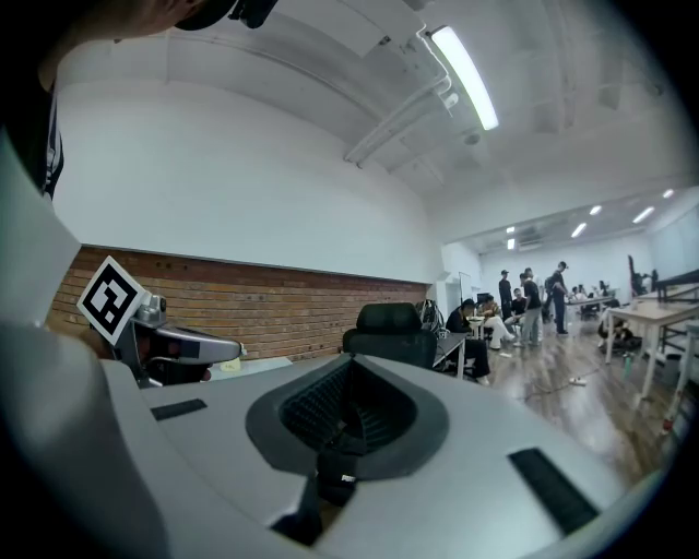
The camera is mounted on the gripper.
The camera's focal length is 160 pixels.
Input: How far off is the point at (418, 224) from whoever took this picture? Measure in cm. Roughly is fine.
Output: ~246 centimetres
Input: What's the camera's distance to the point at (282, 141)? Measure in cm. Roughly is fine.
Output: ~115 centimetres
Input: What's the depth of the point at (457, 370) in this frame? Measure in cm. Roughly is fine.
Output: ~182 centimetres
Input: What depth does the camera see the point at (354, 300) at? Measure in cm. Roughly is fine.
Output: ~161 centimetres
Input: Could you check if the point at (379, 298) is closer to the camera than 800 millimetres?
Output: No
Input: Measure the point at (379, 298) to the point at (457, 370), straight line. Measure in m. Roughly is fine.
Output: ~1.52 metres
